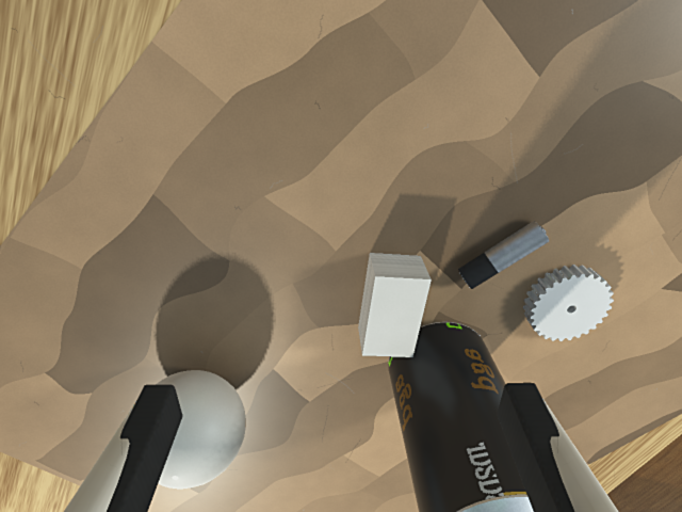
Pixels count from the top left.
Question: Compute the depth of the battery at pixel 504,254 in camera coordinates.
[A] 13.5 centimetres
[B] 44.0 centimetres
[C] 79.4 centimetres
[D] 24.4 centimetres
Answer: D

Question: Compute the depth of the gear at pixel 568,303 in camera coordinates.
[A] 8.3 centimetres
[B] 26.6 centimetres
[C] 12.3 centimetres
[D] 18.1 centimetres
Answer: B

Question: Compute the depth of the ball at pixel 204,429 in camera coordinates.
[A] 24.0 centimetres
[B] 12.7 centimetres
Answer: A

Question: Compute the depth of the can at pixel 455,424 in camera coordinates.
[A] 44.4 centimetres
[B] 92.9 centimetres
[C] 21.2 centimetres
Answer: C

Question: Compute the depth of the spot at 621,244 in camera coordinates.
[A] 26.1 centimetres
[B] 15.0 centimetres
[C] 5.0 centimetres
[D] 8.6 centimetres
Answer: A

Question: Compute the depth of the spot at 668,472 in camera coordinates.
[A] 70.0 centimetres
[B] 173.3 centimetres
[C] 110.1 centimetres
Answer: B

